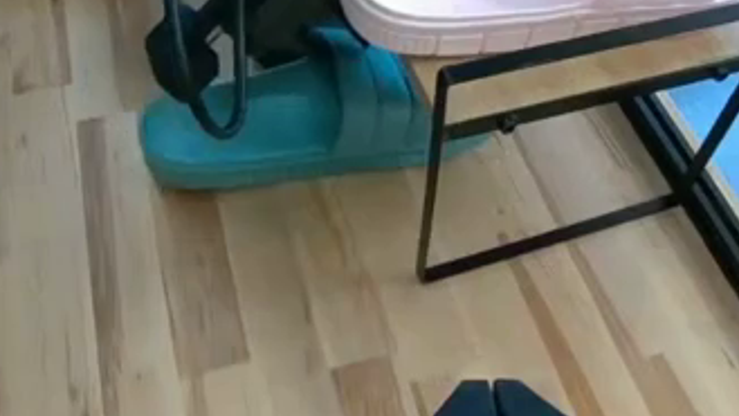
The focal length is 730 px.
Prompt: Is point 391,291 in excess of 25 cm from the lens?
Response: yes

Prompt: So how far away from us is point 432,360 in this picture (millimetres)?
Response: 443 mm

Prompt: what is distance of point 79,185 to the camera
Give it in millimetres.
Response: 530 mm

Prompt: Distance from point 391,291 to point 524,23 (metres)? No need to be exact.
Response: 0.19 m

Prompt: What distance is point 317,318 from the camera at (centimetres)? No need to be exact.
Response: 46 cm

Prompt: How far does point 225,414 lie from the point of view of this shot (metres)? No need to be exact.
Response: 0.42 m

